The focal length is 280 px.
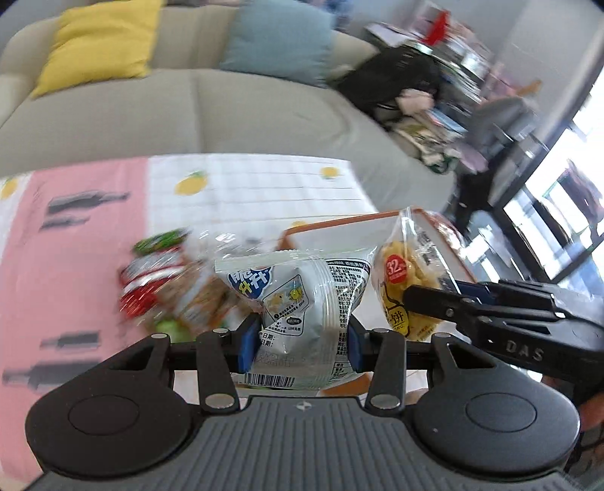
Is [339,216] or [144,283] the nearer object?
[144,283]

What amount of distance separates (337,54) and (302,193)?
94.4 centimetres

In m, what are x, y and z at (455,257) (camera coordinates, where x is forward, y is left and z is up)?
(0.453, -0.274, -0.010)

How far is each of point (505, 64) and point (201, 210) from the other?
240.5 centimetres

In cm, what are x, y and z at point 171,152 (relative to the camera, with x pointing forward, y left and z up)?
(55.6, 29.4, 22.4)

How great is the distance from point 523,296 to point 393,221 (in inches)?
13.10

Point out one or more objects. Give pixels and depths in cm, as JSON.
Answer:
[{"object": "white snack packet", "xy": [302, 302], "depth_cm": 12.7}]

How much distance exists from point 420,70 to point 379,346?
1.214 m

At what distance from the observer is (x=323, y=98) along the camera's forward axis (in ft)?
3.153

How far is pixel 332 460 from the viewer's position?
4.3 cm

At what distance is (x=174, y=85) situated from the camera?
0.741 m

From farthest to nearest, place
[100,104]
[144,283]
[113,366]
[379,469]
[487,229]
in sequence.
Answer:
[487,229], [100,104], [144,283], [113,366], [379,469]

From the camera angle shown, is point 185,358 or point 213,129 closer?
point 185,358

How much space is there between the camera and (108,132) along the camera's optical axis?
0.516 meters

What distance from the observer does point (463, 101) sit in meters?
1.032

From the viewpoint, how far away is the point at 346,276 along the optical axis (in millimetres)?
141

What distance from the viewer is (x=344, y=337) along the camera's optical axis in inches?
4.83

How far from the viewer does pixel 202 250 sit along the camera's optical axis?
424 millimetres
